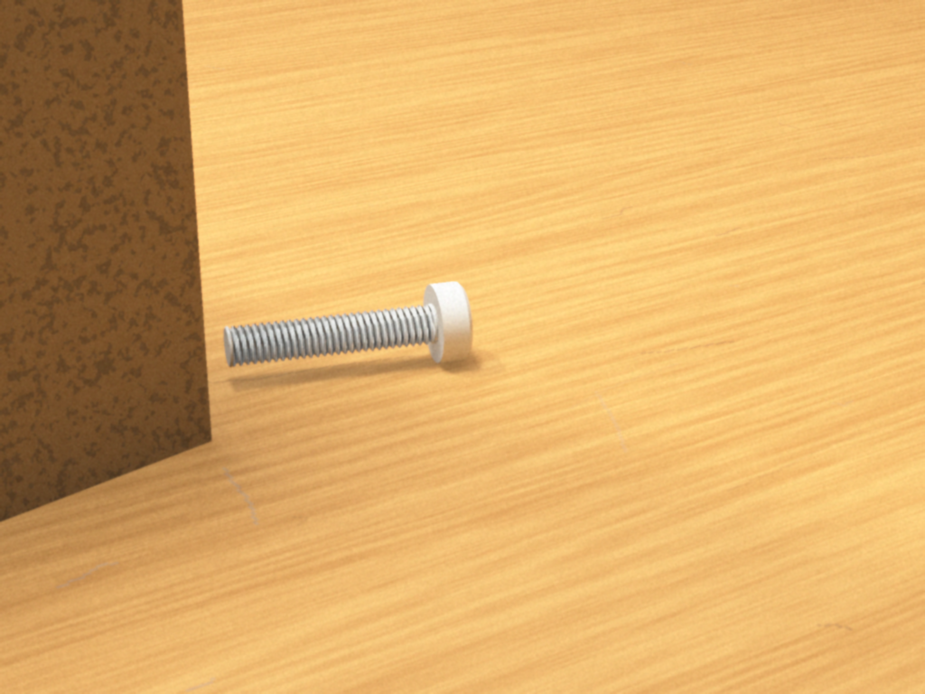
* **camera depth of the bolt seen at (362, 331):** 359 mm
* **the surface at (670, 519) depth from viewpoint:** 303 mm
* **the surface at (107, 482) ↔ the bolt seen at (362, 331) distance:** 63 mm
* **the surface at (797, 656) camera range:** 263 mm
